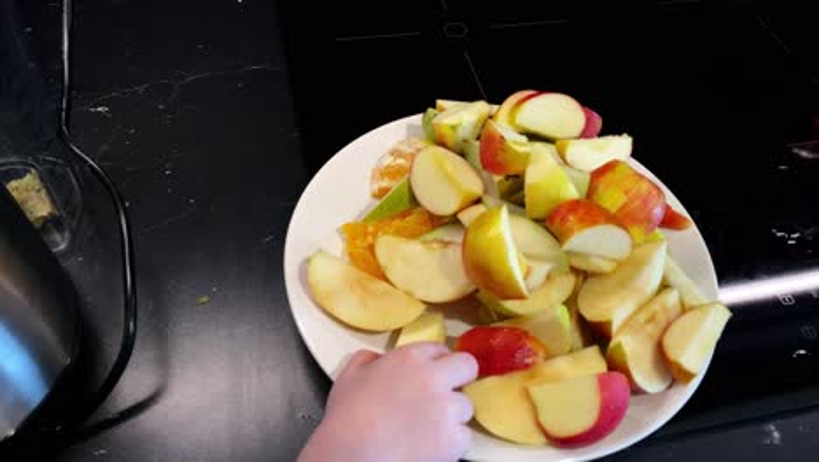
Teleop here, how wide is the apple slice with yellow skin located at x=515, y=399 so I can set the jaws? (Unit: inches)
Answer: ~1.7in
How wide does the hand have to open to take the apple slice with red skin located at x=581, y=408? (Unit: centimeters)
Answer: ~3.7cm
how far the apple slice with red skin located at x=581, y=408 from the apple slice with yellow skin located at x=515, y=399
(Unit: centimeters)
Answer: ~3.8cm
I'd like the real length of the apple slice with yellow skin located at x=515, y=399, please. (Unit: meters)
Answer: ~0.080m
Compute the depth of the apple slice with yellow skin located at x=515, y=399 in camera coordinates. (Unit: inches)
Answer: ~23.4in
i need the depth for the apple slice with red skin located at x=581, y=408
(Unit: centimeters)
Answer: ~57.9cm
